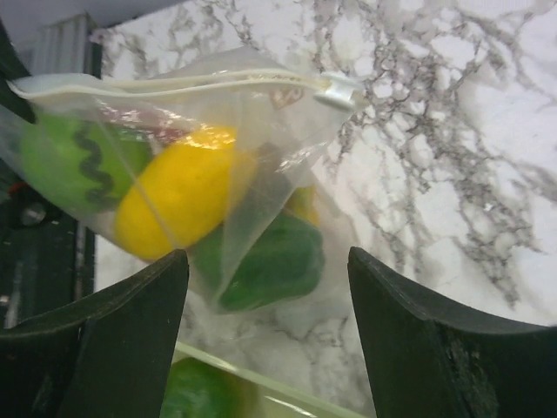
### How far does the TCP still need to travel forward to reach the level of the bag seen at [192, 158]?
6.1 cm.

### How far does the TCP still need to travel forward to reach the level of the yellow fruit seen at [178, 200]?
4.6 cm.

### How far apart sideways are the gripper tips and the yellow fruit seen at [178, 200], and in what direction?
Left by 5.0 cm.

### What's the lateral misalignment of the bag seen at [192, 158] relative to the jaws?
Left by 4.1 cm.

